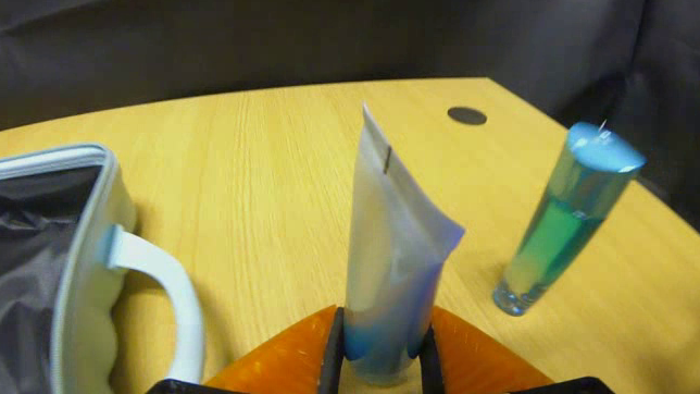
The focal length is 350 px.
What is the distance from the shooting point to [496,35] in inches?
19.04

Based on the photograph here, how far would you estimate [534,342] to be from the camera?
185 millimetres

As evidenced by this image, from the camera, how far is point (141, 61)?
390 mm

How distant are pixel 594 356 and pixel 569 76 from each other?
63.7 centimetres

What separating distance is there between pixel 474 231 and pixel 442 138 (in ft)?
0.51

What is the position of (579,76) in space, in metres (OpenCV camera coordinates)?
(0.478, -0.278, 0.571)

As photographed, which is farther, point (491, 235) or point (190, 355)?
point (491, 235)

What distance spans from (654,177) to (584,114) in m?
0.24

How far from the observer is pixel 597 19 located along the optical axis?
0.47m

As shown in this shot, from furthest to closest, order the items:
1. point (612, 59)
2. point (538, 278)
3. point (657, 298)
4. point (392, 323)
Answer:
1. point (612, 59)
2. point (657, 298)
3. point (538, 278)
4. point (392, 323)

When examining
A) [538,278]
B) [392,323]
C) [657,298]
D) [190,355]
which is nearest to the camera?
[392,323]

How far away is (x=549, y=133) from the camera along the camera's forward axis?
0.40 m

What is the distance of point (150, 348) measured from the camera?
0.17 m

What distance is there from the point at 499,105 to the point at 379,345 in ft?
1.52

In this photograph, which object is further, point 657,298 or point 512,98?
point 512,98

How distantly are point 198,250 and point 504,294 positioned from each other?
0.22 m

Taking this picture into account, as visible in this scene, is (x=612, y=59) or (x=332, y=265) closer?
(x=332, y=265)

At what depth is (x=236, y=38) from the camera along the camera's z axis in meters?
0.41

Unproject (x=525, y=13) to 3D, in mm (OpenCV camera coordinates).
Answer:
(292, -349, 457)

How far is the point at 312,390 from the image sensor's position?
0.274 ft

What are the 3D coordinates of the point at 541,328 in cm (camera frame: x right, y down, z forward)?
(12.4, 10.4, 19.3)

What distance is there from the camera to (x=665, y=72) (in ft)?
1.38

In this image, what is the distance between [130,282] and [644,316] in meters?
0.38
